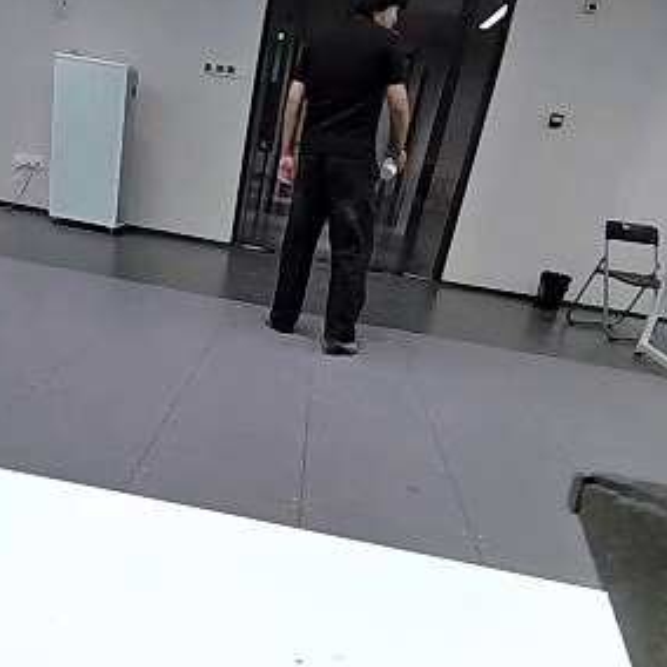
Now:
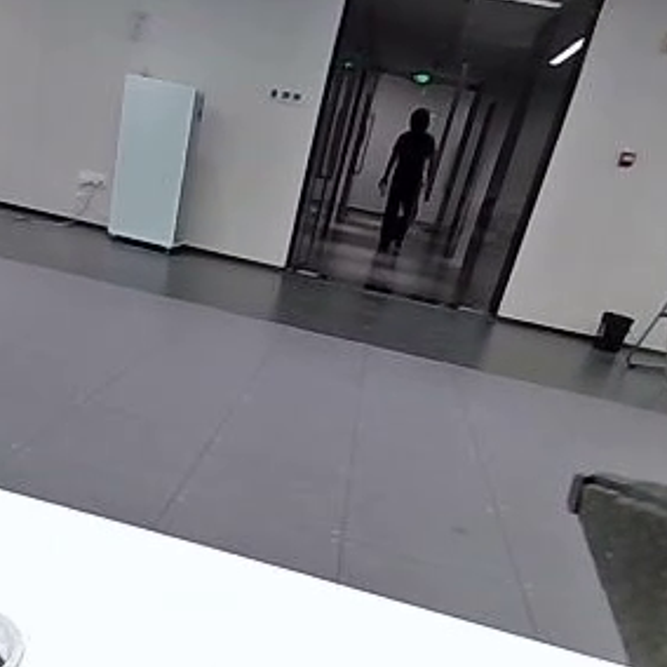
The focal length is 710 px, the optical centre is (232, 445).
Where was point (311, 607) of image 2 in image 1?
[258, 544]
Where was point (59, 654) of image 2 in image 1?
[17, 598]
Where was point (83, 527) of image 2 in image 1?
[34, 486]
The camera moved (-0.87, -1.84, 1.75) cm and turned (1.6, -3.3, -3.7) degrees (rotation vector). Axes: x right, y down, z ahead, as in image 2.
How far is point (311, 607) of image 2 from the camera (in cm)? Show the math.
Same point in image 1: (258, 544)
Lens distortion: small
Corrected for the turn = (258, 544) rotated by (-1.6, 3.3, 3.7) degrees = (292, 567)
Disparity in y = 567 − 607 = -40 px
Pixels from centre = 567 − 445 = 122 px
Depth = (focal length × move down − pixels from centre × move ahead) ÷ disparity = (710 × (-1.84) − 122 × 1.75) ÷ (-40) = (-1306.4 − 213.5) ÷ (-40) = -1519.9 ÷ (-40) = 38.0 cm
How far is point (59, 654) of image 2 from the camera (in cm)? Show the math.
Same point in image 1: (17, 598)
Lens distortion: small
Corrected for the turn = (17, 598) rotated by (-1.6, 3.3, 3.7) degrees = (50, 603)
Disparity in y = 603 − 654 = -51 px
Pixels from centre = 603 − 445 = 158 px
Depth = (focal length × move down − pixels from centre × move ahead) ÷ disparity = (710 × (-1.84) − 158 × 1.75) ÷ (-51) = (-1306.4 − 276.5) ÷ (-51) = -1582.9 ÷ (-51) = 31.0 cm
